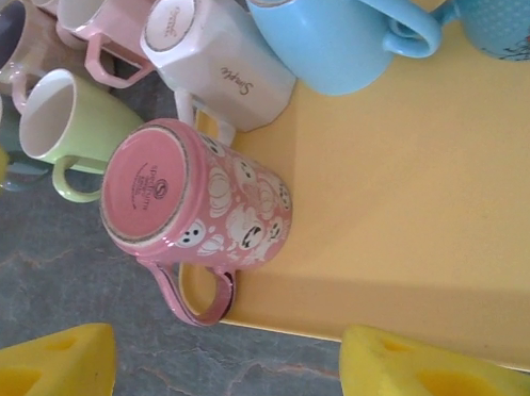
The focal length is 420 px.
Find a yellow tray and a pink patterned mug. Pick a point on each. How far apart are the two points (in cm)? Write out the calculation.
Yellow tray: at (415, 201), depth ≈ 27.1 cm
Pink patterned mug: at (196, 201), depth ≈ 22.9 cm
Offset across the image ≈ 13.9 cm
Depth offset = 27.1 − 22.9 = 4.2 cm
Straight-line distance = √(offset across the image² + depth offset²) = √(13.9² + 4.2²) = 14.5 cm
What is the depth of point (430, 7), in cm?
29.6
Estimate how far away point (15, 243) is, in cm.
53.6
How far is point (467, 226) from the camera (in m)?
0.251
